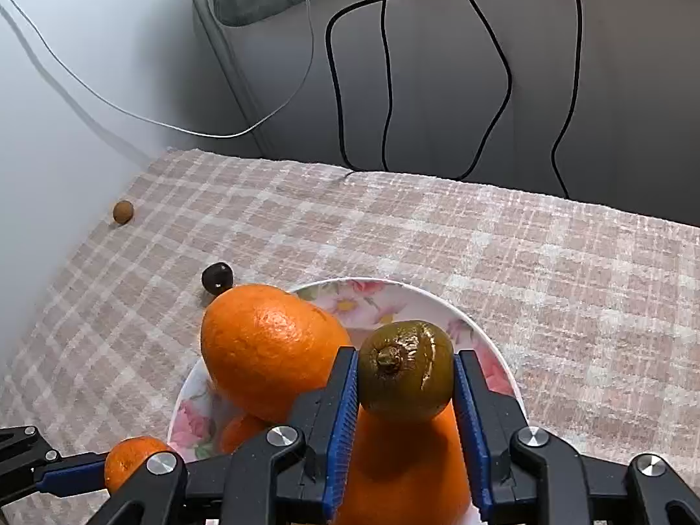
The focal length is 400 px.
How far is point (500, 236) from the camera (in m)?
0.261
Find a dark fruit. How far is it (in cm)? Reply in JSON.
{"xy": [218, 277], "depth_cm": 26.9}
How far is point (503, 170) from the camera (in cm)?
43.8
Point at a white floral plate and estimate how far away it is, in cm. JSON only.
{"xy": [473, 334], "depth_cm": 18.4}
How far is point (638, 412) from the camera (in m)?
0.167
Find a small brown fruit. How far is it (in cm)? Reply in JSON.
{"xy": [123, 212], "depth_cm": 37.6}
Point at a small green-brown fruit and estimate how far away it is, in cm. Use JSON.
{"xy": [408, 369], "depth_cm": 10.8}
